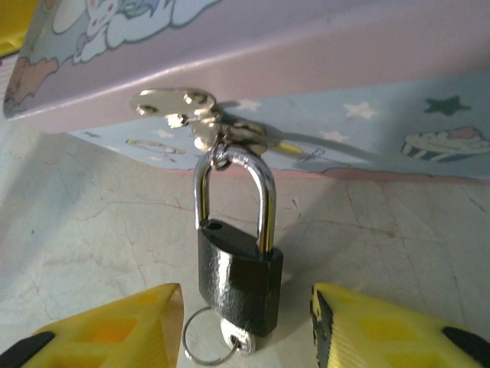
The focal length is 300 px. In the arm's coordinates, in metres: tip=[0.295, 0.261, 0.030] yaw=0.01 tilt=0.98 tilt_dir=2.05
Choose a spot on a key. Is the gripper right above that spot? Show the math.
Key: at (239, 340)
Where the gripper would land: (246, 298)
Offset right in the image ≈ -0.015 m
Offset up in the image ≈ -0.014 m
Image right, in the arm's axes = (cos(yaw), sin(yaw)) = (cos(0.01), sin(0.01)) = (1.000, 0.010)
Image up, in the arm's axes = (-sin(yaw), cos(yaw)) = (-0.010, 1.000)
Move = offset right · image right + offset up · image up = -0.015 · (1.000, 0.010) + (-0.014) · (-0.010, 1.000) = (-0.015, -0.014) m
New position = tip + move = (0.295, 0.261) + (-0.015, -0.014) = (0.280, 0.247) m
Distance to move = √((-0.015)² + (-0.014)²) = 0.021 m
Lined up (within 0.02 m)? 0.021 ≥ 0.02, so no
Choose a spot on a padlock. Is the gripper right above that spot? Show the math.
Padlock: at (237, 280)
Where the gripper would land: (246, 298)
Offset right in the image ≈ 0.003 m
Offset up in the image ≈ 0.005 m
Image right, in the arm's axes = (cos(yaw), sin(yaw)) = (cos(0.01), sin(0.01)) = (1.000, 0.010)
Image up, in the arm's axes = (-sin(yaw), cos(yaw)) = (-0.010, 1.000)
Move = offset right · image right + offset up · image up = 0.003 · (1.000, 0.010) + 0.005 · (-0.010, 1.000) = (0.003, 0.005) m
New position = tip + move = (0.295, 0.261) + (0.003, 0.005) = (0.298, 0.266) m
Distance to move = √(0.003² + 0.005²) = 0.006 m
Lined up (within 0.02 m)? 0.006 < 0.02, so yes
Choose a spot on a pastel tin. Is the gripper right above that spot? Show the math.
Pastel tin: at (253, 46)
Where the gripper would land: (246, 298)
Offset right in the image ≈ 0.035 m
Offset up in the image ≈ 0.039 m
Image right, in the arm's axes = (cos(yaw), sin(yaw)) = (cos(0.01), sin(0.01)) = (1.000, 0.010)
Image up, in the arm's axes = (-sin(yaw), cos(yaw)) = (-0.010, 1.000)
Move = offset right · image right + offset up · image up = 0.035 · (1.000, 0.010) + 0.039 · (-0.010, 1.000) = (0.035, 0.039) m
New position = tip + move = (0.295, 0.261) + (0.035, 0.039) = (0.330, 0.300) m
Distance to move = √(0.035² + 0.039²) = 0.052 m
Lined up (within 0.02 m)? 0.052 ≥ 0.02, so no
